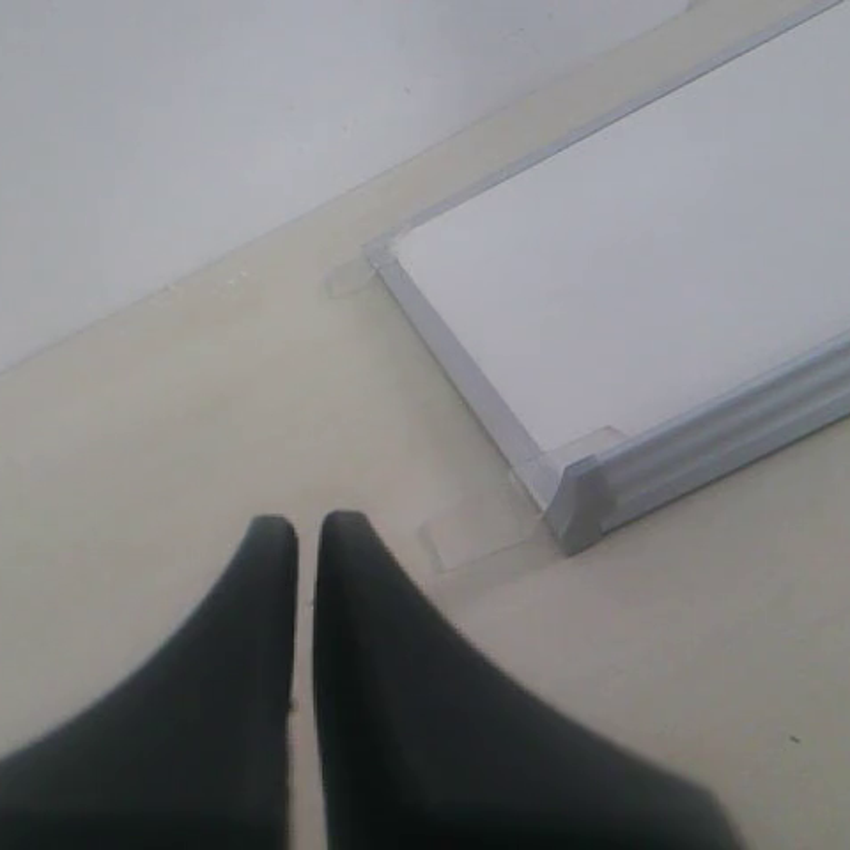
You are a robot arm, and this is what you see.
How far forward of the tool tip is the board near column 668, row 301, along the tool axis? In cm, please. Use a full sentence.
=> Measured along the approach axis, the fingertips are short of the board near column 668, row 301 by 28.0 cm.
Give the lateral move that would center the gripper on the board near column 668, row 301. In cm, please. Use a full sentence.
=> I need to move sideways to line up with the board near column 668, row 301, and the move is 15.9 cm right.
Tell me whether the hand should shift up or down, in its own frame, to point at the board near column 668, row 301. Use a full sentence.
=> For pointing at the board near column 668, row 301, the required vertical shift in the gripper frame is down.
